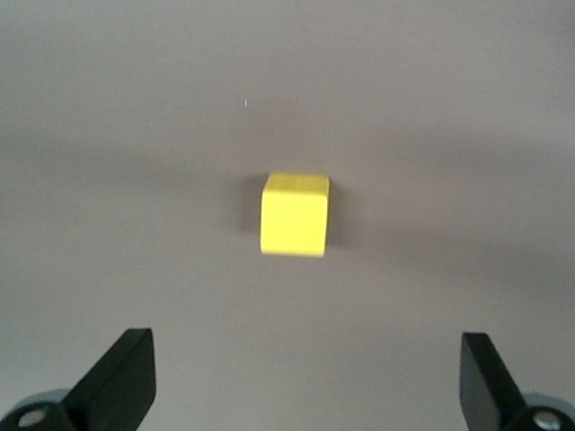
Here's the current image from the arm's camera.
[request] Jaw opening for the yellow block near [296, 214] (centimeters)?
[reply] 5.1 centimeters
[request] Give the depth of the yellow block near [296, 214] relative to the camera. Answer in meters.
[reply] 0.395 meters
